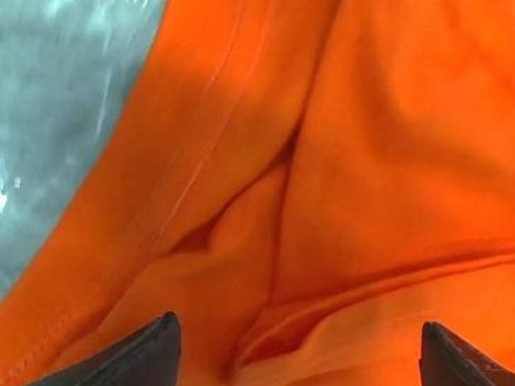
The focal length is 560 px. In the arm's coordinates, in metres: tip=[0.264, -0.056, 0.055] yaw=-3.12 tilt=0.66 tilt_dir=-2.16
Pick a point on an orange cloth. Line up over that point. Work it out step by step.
Orange cloth: pixel (384, 135)
Spot straight below the gripper: (258, 285)
Offset right in the image ~ 0.039 m
Offset up in the image ~ 0.047 m
Image right, in the arm's axes = (cos(yaw), sin(yaw)) = (cos(-3.12), sin(-3.12)) = (-1.000, -0.022)
Image up, in the arm's axes = (-sin(yaw), cos(yaw)) = (0.022, -1.000)
Move = offset right * image right + offset up * image up = 0.039 * (-1.000, -0.022) + 0.047 * (0.022, -1.000) = (-0.038, -0.048) m
Goal = tip + move = (0.264, -0.056) + (-0.038, -0.048) = (0.226, -0.104) m
Length of the move = sqrt((-0.038)**2 + (-0.048)**2) = 0.061 m
Lined up before the move (within 0.02 m)? 0.061 >= 0.02, so no
